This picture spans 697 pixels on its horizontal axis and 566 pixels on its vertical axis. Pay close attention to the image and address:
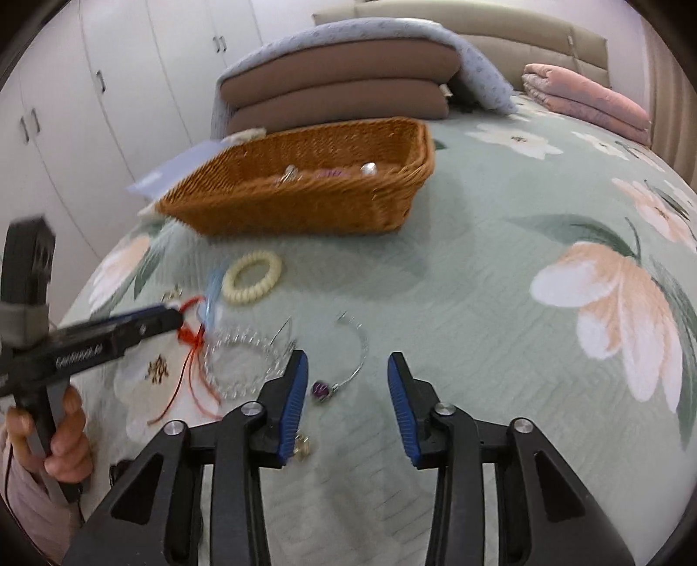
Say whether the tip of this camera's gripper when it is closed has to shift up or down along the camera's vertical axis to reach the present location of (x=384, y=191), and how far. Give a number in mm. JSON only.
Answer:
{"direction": "up", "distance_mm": 102}

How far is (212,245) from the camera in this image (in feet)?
0.885

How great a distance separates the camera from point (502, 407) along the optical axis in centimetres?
11.3

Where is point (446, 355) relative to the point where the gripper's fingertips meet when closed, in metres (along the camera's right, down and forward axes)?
(0.055, 0.000, 0.012)

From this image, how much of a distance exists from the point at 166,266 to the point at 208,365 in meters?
0.175

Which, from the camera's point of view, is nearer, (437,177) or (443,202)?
(443,202)

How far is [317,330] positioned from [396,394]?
0.267 ft

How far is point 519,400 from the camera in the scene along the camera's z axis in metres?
0.112

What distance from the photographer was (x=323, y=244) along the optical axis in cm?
22.7

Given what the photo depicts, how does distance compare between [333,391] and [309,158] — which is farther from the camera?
[309,158]

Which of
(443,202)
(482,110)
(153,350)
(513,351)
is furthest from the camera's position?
(482,110)

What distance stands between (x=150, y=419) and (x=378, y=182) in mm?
231

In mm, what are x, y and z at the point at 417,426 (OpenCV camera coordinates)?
(22, 42, 73)

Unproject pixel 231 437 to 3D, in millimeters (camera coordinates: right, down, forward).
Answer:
(-32, 40, 60)

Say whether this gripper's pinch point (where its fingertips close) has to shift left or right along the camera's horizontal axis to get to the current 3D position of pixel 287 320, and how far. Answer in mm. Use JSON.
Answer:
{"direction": "left", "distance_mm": 42}

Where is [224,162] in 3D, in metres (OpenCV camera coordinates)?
(-0.177, -0.184, 0.326)

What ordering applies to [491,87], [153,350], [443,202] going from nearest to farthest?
[153,350], [443,202], [491,87]

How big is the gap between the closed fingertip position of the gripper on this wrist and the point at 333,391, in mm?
23

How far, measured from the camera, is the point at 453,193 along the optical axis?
254mm

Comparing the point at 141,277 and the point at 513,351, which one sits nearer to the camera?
the point at 513,351

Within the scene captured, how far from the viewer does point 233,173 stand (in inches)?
13.44

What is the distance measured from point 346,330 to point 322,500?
102mm

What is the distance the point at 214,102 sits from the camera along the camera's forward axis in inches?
22.92

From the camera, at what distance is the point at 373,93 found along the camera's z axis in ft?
1.628

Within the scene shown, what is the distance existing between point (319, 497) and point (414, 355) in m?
0.093

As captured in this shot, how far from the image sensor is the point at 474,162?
0.997 ft

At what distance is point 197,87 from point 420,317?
169.2 centimetres
